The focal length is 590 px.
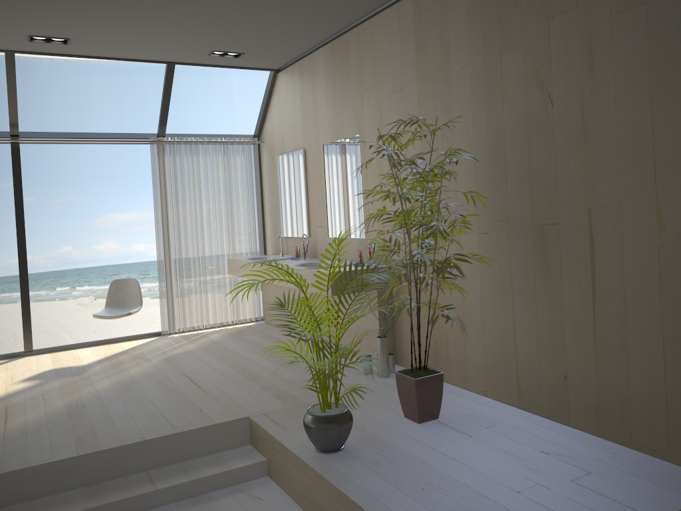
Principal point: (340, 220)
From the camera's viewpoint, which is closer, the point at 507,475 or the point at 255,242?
the point at 507,475

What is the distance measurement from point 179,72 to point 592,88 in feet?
48.6

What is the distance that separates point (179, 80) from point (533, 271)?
47.8 feet

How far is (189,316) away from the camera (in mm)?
6324

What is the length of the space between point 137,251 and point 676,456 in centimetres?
1491

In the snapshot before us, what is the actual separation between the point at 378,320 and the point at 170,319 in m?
2.70

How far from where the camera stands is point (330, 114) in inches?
208

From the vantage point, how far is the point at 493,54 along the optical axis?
349 cm

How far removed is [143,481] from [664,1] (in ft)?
11.4

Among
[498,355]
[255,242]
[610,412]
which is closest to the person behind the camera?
[610,412]

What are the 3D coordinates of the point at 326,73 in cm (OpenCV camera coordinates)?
(-13, -132, 532)

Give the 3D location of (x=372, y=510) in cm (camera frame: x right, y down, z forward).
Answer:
(13, 118, 240)

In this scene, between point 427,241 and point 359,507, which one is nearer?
point 359,507

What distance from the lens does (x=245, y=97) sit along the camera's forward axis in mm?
16576

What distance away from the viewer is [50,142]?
223 inches

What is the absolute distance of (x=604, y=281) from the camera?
2.92 meters

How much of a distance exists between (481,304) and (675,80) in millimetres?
1712

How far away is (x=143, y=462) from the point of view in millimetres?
3294

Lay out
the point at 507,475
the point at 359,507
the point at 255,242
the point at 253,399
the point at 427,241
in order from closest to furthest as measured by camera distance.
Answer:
the point at 359,507 → the point at 507,475 → the point at 427,241 → the point at 253,399 → the point at 255,242

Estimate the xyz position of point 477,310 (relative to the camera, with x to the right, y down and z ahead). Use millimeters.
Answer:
(869, 573, 3743)

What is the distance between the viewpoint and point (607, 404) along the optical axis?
2.94 metres

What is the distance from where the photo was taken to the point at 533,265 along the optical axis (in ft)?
10.9

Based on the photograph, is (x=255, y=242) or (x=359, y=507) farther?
(x=255, y=242)
